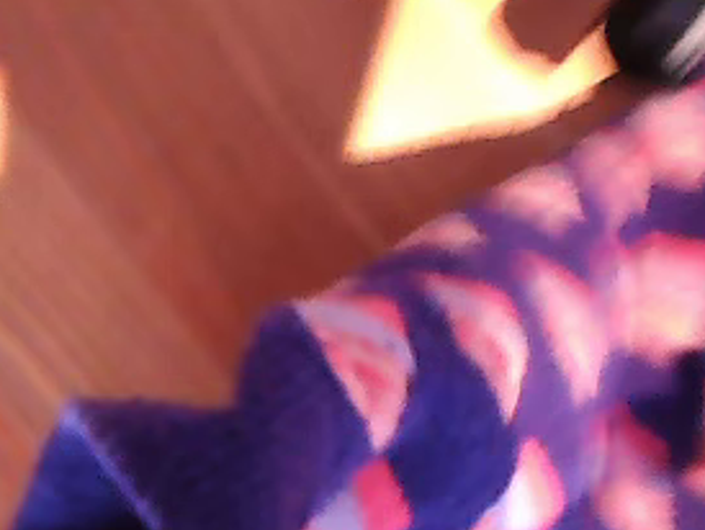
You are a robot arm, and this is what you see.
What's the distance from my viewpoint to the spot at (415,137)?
10.6 in
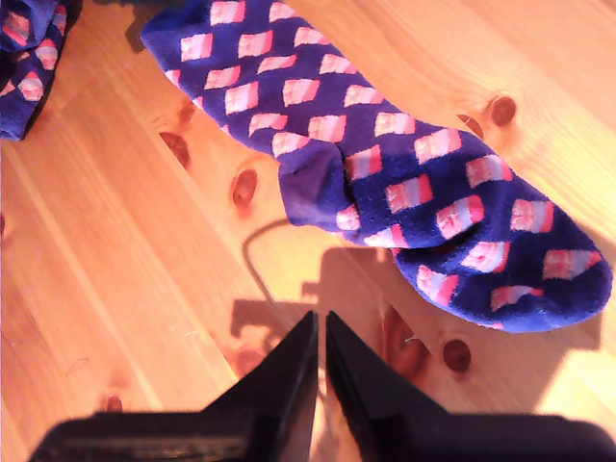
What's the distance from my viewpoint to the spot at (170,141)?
11.2 in
